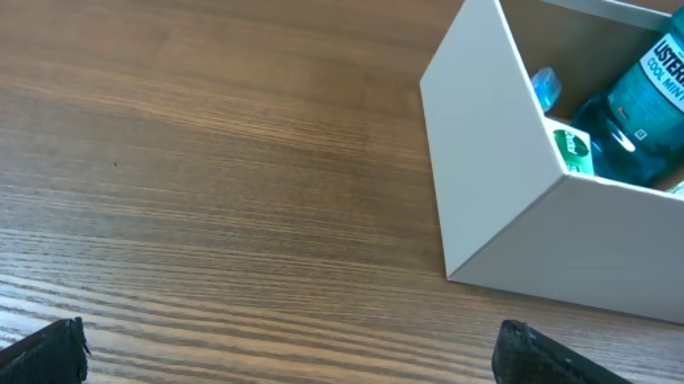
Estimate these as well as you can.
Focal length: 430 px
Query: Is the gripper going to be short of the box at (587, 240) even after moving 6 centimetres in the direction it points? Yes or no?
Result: Yes
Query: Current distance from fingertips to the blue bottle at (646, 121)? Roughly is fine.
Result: Measured from the fingertips, the blue bottle at (646, 121) is 33 centimetres away.
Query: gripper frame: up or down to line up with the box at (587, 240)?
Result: To aim directly at the box at (587, 240), the end effector must shift, in its own frame, down.
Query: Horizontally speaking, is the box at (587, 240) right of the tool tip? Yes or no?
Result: Yes
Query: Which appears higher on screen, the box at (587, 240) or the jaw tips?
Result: In the frame, the box at (587, 240) appears higher than the jaw tips.
